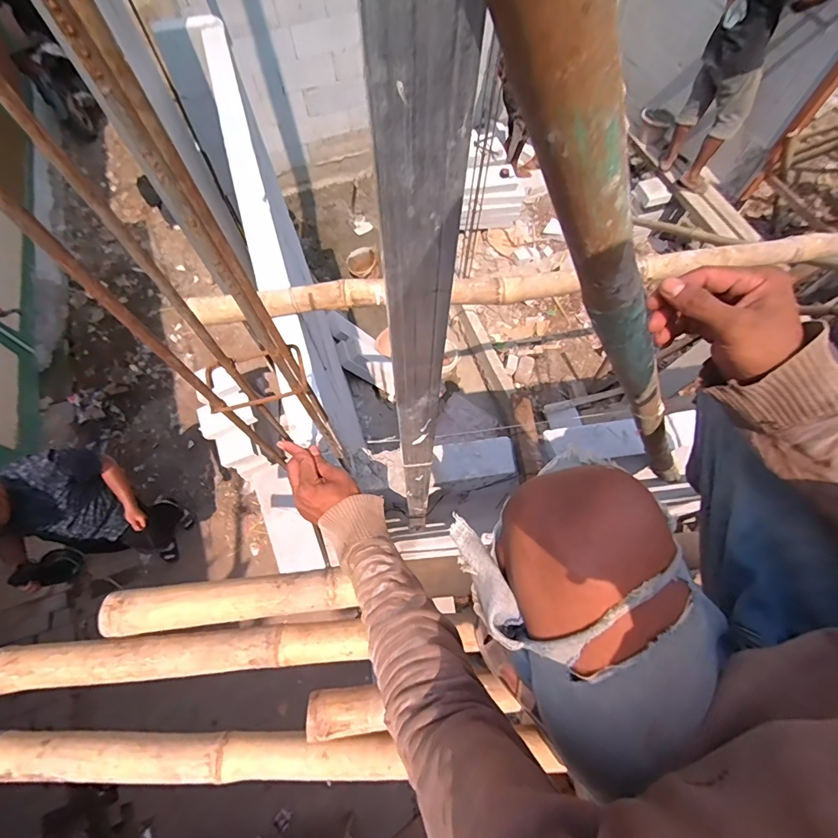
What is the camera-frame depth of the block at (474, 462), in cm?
82.1
